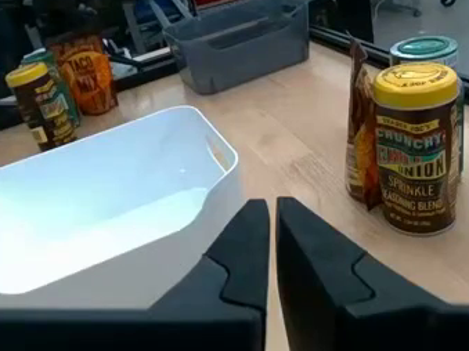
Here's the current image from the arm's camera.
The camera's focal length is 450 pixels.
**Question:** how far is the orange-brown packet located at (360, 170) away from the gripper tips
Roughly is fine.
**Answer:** 232 millimeters

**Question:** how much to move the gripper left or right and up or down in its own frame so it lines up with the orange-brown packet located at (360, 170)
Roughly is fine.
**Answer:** 86 millimeters to the right; 79 millimeters down

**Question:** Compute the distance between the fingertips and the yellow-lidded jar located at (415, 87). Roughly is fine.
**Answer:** 186 millimeters

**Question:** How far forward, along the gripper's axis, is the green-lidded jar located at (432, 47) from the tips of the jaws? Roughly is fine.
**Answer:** 217 millimeters

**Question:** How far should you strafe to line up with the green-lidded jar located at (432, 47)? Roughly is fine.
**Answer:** 131 millimeters to the right

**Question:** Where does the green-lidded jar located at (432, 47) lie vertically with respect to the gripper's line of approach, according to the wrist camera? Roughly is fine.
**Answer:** 7 millimeters up

